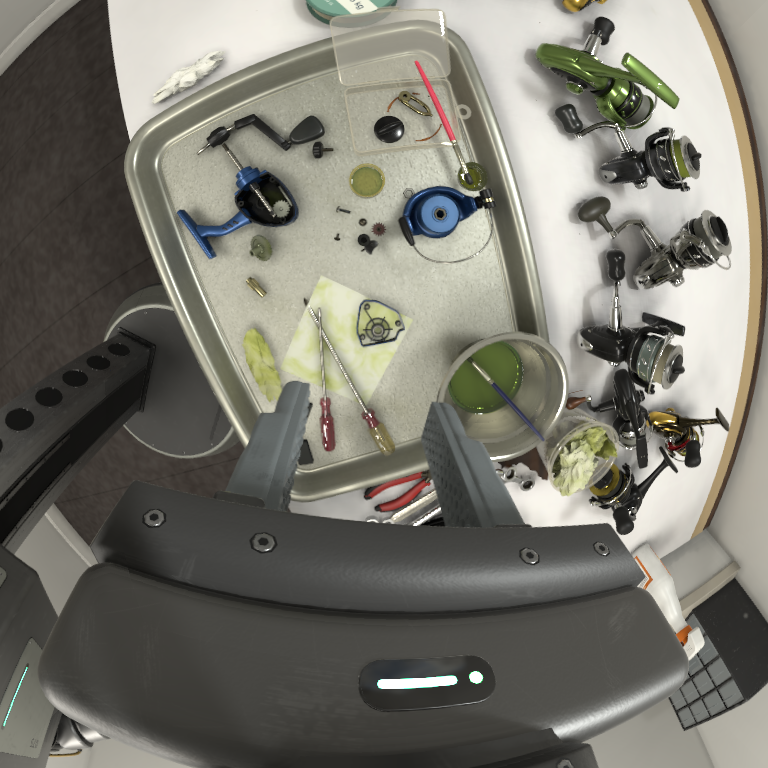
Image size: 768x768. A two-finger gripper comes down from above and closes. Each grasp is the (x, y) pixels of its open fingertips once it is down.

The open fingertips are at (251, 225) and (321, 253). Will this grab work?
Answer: No

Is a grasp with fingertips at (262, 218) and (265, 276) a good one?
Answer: No

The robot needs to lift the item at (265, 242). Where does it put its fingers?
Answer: [[243, 258], [283, 237]]

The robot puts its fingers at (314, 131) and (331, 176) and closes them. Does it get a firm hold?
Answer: No

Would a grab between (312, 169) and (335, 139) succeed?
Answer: Yes

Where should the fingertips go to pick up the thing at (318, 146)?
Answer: [[302, 160], [342, 143]]

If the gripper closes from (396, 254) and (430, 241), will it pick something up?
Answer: Yes

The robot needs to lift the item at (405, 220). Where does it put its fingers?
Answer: [[393, 248], [426, 232]]

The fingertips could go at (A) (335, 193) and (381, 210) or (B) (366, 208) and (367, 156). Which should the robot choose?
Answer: B

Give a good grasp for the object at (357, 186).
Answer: [[336, 178], [395, 186]]

